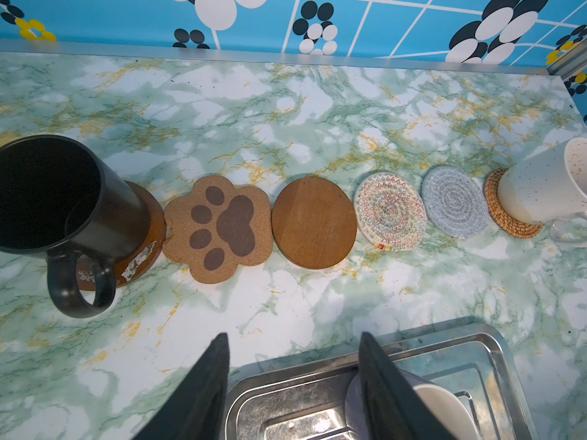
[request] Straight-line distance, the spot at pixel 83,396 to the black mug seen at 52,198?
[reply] 171 millimetres
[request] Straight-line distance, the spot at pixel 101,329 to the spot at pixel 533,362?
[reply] 510 millimetres
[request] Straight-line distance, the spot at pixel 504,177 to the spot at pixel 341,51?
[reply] 323 millimetres
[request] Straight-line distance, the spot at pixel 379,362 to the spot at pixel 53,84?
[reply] 433 millimetres
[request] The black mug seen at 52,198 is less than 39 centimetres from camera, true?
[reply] yes
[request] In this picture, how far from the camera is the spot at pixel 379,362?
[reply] 80 millimetres
